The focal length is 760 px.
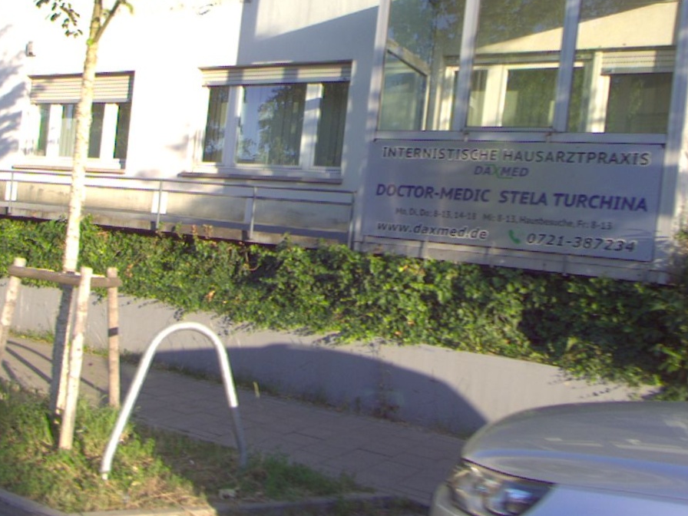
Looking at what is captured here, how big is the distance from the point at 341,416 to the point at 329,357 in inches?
25.1

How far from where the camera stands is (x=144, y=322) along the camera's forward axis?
853cm

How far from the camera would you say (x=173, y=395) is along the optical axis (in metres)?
7.01

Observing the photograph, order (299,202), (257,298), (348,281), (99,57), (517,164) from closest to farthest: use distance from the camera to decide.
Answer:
(99,57) < (517,164) < (348,281) < (257,298) < (299,202)

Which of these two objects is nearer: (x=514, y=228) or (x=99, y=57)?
(x=99, y=57)

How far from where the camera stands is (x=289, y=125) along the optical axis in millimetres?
10665

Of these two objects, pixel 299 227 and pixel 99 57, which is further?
pixel 299 227

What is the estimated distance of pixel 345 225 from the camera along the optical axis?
26.2ft

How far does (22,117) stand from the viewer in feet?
41.9

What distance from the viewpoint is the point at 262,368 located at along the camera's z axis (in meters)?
7.73

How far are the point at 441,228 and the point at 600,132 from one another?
2217 millimetres

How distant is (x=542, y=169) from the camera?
7033mm

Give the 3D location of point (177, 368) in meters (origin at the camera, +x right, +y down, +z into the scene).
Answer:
(-1.84, 1.17, 8.24)

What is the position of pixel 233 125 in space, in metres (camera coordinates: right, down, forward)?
(-1.58, -1.80, 10.71)

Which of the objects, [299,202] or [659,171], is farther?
[299,202]

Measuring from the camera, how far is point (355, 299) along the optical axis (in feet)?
24.7

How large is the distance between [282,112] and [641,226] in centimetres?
565

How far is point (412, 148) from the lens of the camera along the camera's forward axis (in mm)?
7670

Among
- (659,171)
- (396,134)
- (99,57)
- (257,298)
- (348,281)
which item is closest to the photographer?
(99,57)

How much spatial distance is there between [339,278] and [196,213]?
7.18ft

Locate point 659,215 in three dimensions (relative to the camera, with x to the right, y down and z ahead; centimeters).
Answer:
(266, -34, 659)

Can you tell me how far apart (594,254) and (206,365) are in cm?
406

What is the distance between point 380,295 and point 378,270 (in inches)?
10.4
